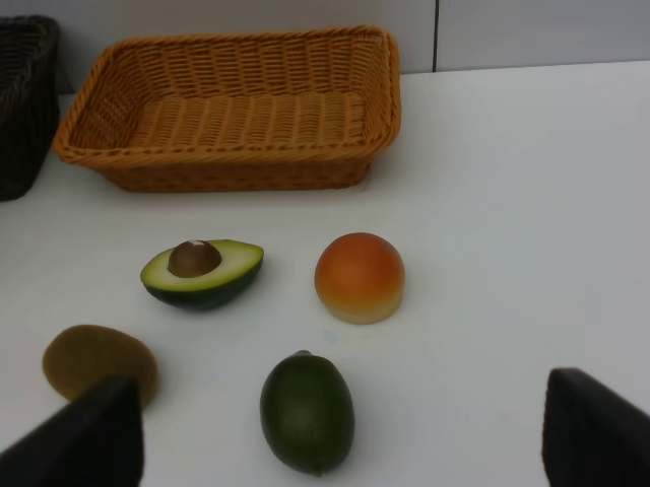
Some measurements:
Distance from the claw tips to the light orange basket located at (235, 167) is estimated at 42.2 centimeters.
